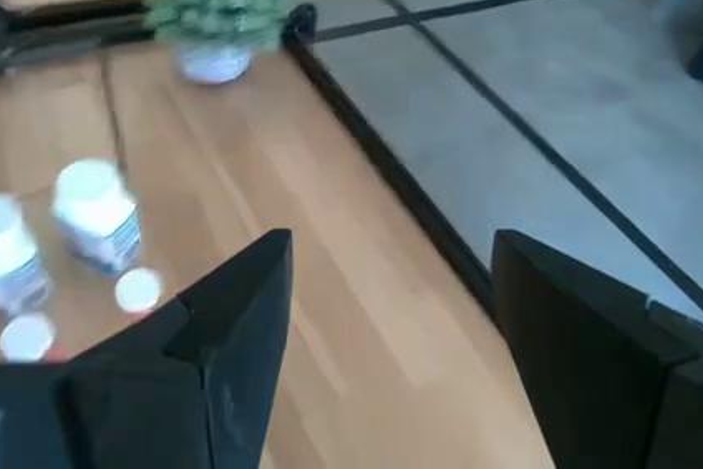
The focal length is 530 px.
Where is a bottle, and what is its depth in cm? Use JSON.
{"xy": [95, 206], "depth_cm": 35.0}
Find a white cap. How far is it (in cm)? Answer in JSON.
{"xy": [29, 335], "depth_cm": 30.4}
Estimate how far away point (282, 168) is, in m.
0.565
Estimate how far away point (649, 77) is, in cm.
250.9
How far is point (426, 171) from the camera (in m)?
1.792
